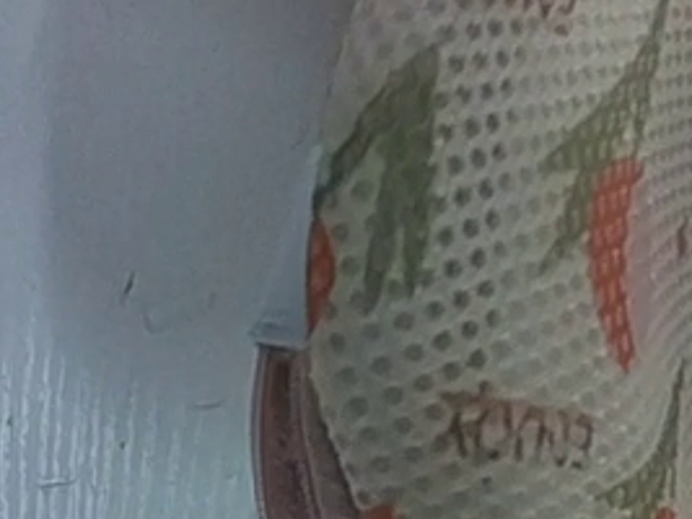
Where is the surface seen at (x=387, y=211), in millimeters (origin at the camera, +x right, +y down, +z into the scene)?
(4, -5, 96)

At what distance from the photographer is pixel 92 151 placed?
126mm

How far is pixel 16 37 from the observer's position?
0.113m

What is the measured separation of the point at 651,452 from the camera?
11.5 cm

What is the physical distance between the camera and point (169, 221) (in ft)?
0.458

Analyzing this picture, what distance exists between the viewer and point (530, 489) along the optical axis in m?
0.100

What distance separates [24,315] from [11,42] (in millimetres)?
39

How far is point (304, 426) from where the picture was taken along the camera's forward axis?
9.9 centimetres

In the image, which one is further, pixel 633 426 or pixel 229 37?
pixel 229 37

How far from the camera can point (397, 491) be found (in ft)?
0.322

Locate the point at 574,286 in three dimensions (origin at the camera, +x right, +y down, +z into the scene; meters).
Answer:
(0.027, 0.003, 0.104)

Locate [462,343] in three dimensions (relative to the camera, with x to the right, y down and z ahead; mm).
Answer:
(13, 9, 98)

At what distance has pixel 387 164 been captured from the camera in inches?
3.76

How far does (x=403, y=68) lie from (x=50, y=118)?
0.054 meters

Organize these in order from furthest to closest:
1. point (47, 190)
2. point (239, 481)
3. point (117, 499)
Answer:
point (239, 481), point (117, 499), point (47, 190)

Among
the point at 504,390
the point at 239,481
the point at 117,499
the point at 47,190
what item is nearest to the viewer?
the point at 504,390

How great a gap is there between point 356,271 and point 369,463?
2.2 cm

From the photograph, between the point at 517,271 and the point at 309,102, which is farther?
the point at 309,102

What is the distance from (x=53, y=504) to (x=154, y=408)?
2.4cm

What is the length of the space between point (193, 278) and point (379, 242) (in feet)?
0.190

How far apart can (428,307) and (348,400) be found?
0.045 feet

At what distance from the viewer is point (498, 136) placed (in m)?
0.099

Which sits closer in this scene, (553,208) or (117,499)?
(553,208)
